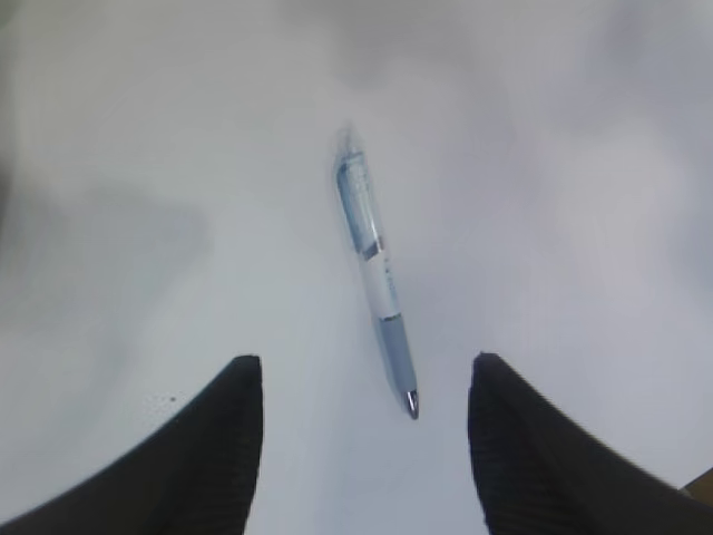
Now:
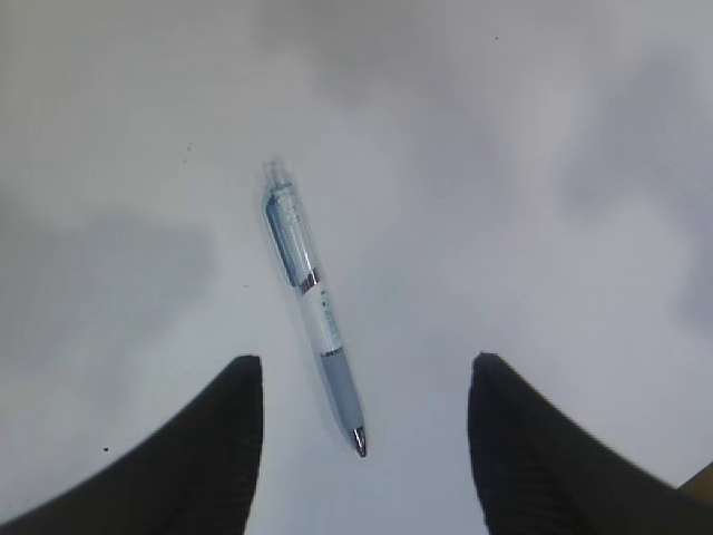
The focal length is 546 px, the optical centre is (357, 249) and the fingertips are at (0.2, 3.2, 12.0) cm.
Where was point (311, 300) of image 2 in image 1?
[374, 267]
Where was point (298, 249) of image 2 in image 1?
[364, 216]
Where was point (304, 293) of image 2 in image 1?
[368, 260]
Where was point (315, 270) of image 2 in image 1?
[381, 238]
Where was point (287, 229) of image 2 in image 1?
[356, 197]
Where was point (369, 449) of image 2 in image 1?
[420, 413]
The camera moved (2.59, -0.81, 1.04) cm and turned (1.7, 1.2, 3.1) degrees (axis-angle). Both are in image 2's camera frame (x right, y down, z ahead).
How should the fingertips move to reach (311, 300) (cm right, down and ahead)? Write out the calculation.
In image 1: (374, 267)
Lens distortion: small
Without the rotation = (374, 267) rotated by (-1.7, -1.2, -3.1) degrees = (364, 283)
Parallax in x = 364 - 311 = 53 px
Pixels from centre = 364 - 357 = 7 px
Depth = (focal length × move right - pixels from centre × move ahead) / parallax = (546 × 2.59 - 7 × 1.04) / 53 = (1414.14 - 7.28) / 53 = 1406.86 / 53 = 26.5 cm
Right of the camera = (x - centre x) × depth / focal length = (311 - 357) × 26.5 / 546 = -2.2 cm
Down from the camera = (y - centre y) × depth / focal length = (300 - 249) × 26.5 / 546 = 2.5 cm
Offset = (right, down, depth) - fingertips = (-2.2, 2.5, 26.5) - (0.2, 3.2, 12.0) = (-2.4, -0.7, 14.5) cm
Between the fingers? no
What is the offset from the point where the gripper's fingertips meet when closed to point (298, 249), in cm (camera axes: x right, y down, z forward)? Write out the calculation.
In image 1: (364, 216)
Lens distortion: small
Without the rotation = (364, 216) rotated by (-1.7, -1.2, -3.1) degrees = (351, 232)
Parallax in x = 351 - 298 = 53 px
Pixels from centre = 351 - 357 = -6 px
Depth = (focal length × move right - pixels from centre × move ahead) / parallax = (546 × 2.59 - (-6) × 1.04) / 53 = (1414.14 - (-6.24)) / 53 = 1420.38 / 53 = 26.8 cm
Right of the camera = (x - centre x) × depth / focal length = (298 - 357) × 26.8 / 546 = -2.9 cm
Down from the camera = (y - centre y) × depth / focal length = (249 - 249) × 26.8 / 546 = 0.0 cm
Offset = (right, down, depth) - fingertips = (-2.9, 0.0, 26.8) - (0.2, 3.2, 12.0) = (-3.1, -3.2, 14.8) cm
Between the fingers? no
